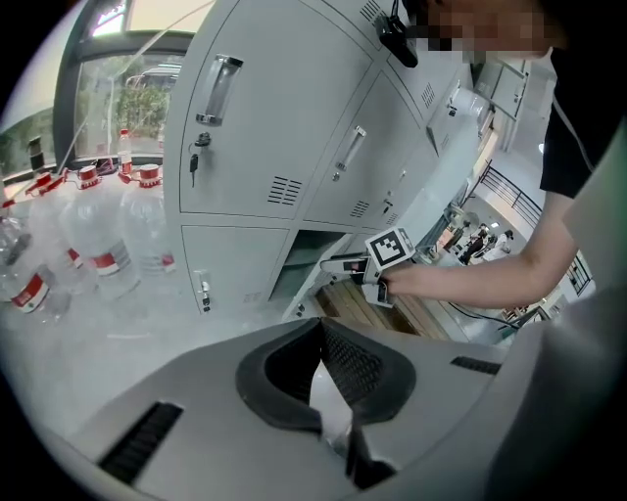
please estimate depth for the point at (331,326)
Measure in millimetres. 92 millimetres.
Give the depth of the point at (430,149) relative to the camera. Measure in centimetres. 44.4 centimetres.
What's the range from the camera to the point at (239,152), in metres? 0.217 metres.
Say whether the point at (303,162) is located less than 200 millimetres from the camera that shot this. No.
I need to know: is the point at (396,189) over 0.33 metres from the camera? Yes.
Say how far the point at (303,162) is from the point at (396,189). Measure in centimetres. 42.7 centimetres.
